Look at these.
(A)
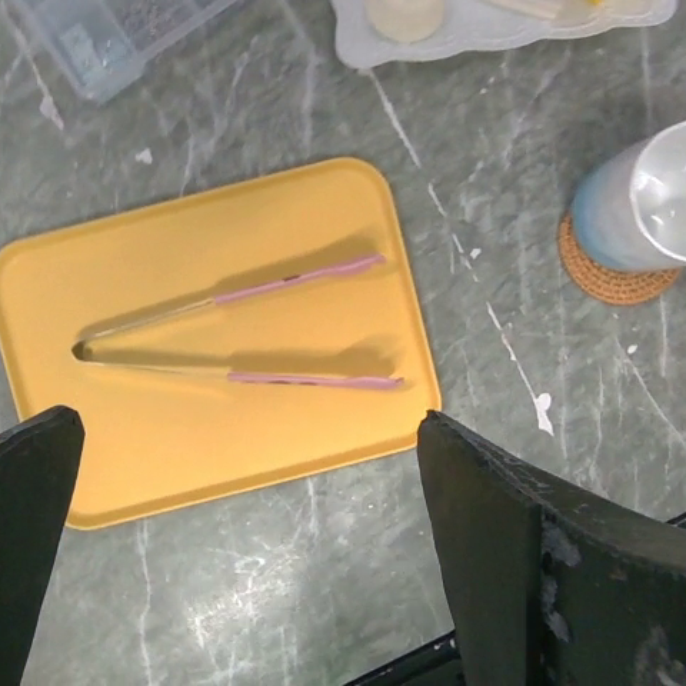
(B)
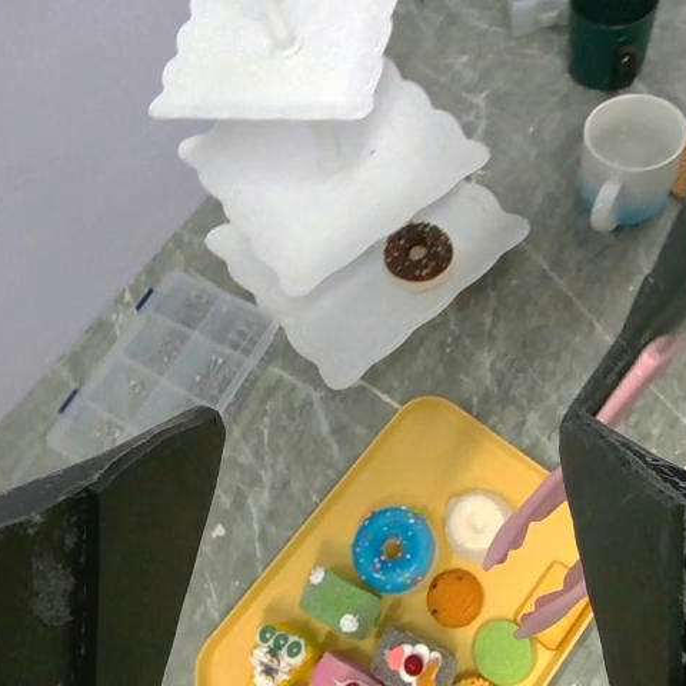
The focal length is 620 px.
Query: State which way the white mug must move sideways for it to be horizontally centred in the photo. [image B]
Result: Left.
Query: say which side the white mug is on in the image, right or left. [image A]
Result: Right.
